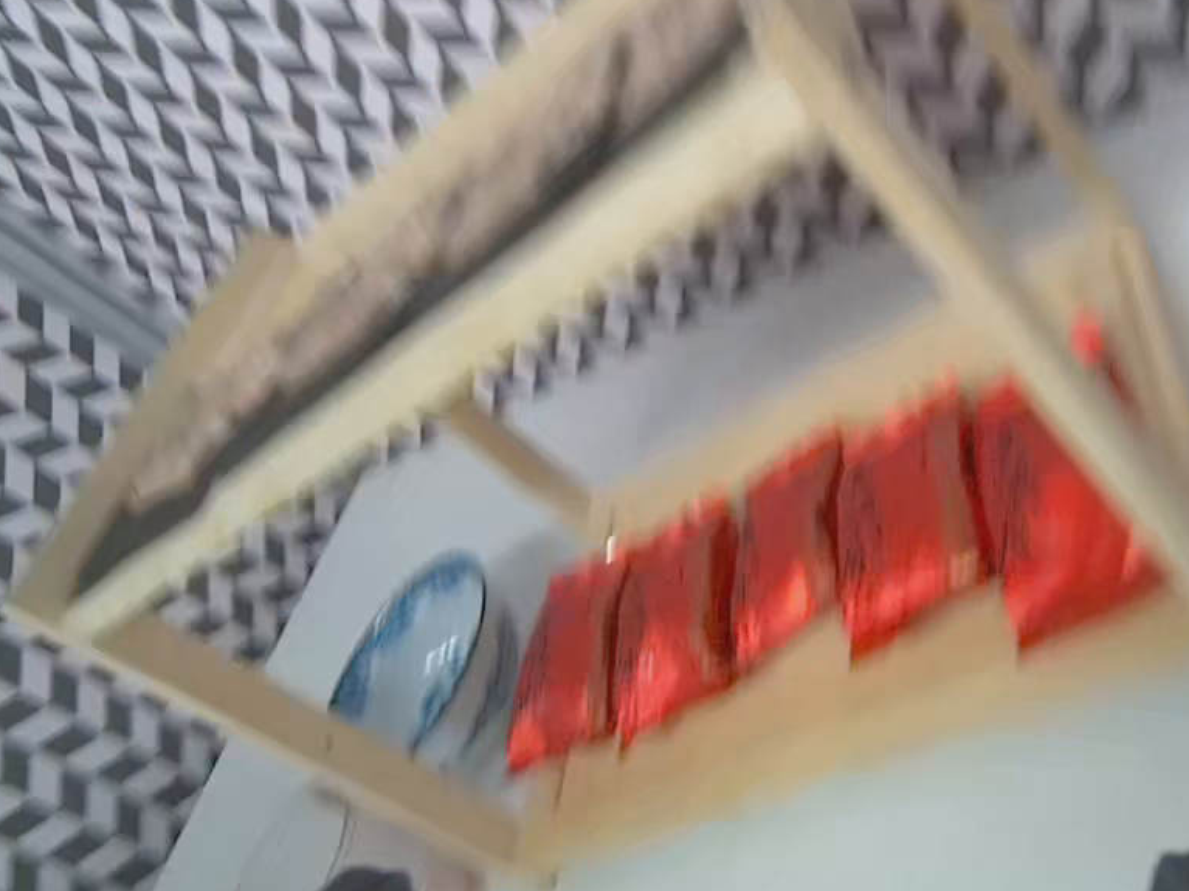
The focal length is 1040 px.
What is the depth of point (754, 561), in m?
0.385
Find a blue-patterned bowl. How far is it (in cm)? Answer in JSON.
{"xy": [425, 679], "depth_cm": 50.9}
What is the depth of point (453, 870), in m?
0.453
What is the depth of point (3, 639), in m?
0.711
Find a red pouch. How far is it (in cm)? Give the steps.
Location: (910, 557)
Endpoints: (833, 535), (972, 514)
Size in pixels = sqrt((972 - 833)^2 + (535 - 514)^2) = 141 px
Real size: about 4.8 cm
Distance = focal length * real size / size in pixels = 1040 * 4.8 / 141 = 35.4 cm
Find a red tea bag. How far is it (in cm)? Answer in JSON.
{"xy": [673, 608], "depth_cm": 39.7}
